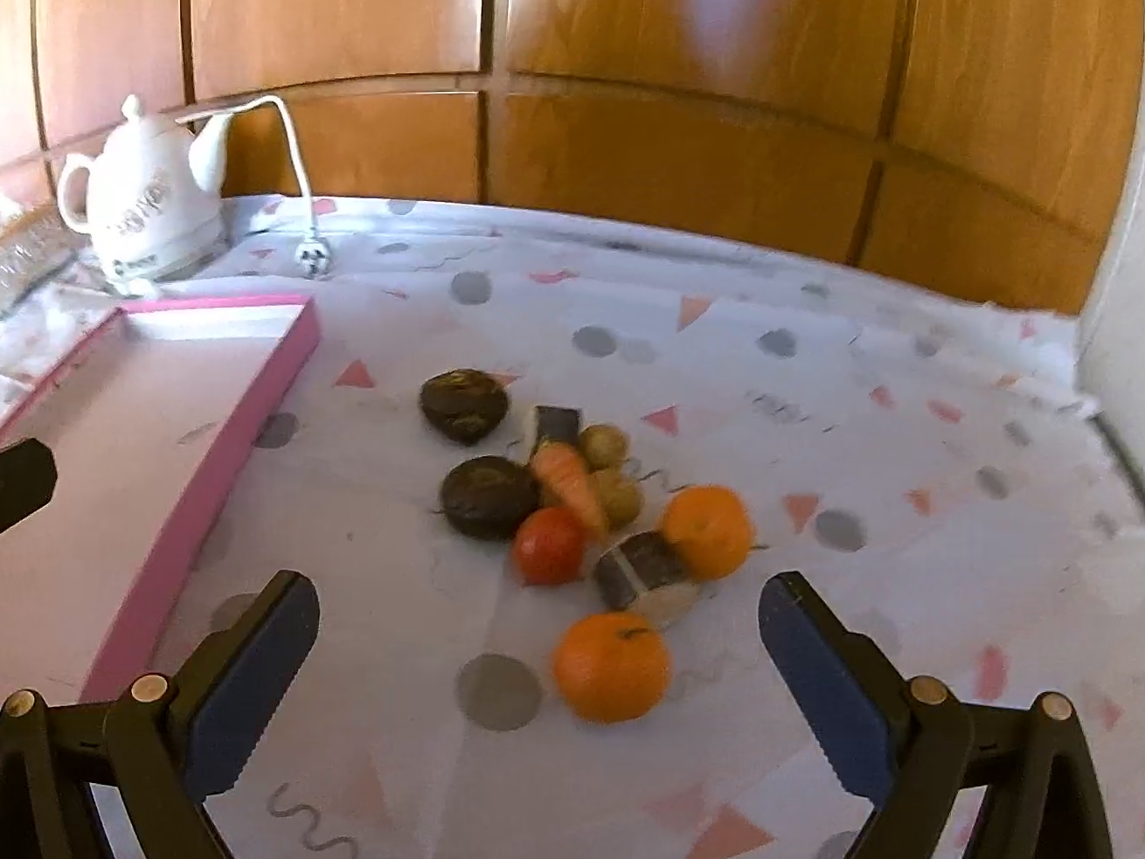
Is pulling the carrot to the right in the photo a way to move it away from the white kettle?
Yes
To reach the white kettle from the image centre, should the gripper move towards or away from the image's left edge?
Towards
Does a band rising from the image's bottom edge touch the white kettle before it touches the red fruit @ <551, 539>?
No
